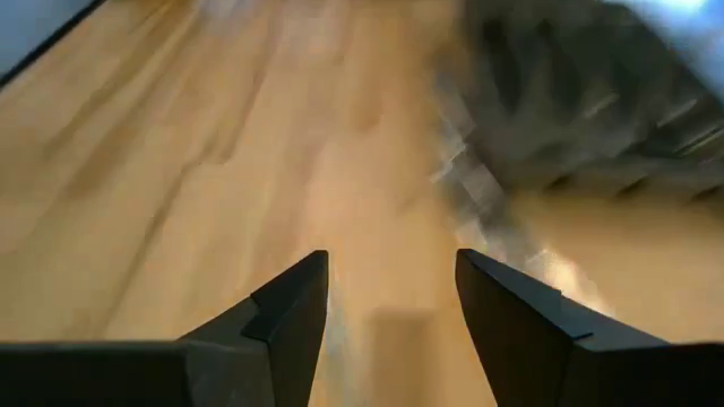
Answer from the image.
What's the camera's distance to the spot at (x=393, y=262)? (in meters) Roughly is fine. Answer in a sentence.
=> The spot at (x=393, y=262) sits about 0.26 meters away.
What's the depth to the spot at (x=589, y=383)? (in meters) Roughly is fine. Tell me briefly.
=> 0.05 meters or so.
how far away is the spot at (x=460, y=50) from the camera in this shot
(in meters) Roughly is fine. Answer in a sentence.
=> I'd say 0.43 meters.
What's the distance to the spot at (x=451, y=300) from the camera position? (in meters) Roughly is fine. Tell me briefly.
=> Close to 0.25 meters.
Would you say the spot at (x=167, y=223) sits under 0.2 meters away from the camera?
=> Nope
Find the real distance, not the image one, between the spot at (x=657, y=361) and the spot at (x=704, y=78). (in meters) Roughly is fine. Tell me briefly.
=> Estimated: 0.46 meters.
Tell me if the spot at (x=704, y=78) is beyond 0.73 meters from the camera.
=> Nope
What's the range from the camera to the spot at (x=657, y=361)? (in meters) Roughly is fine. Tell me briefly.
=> Somewhere near 0.04 meters.
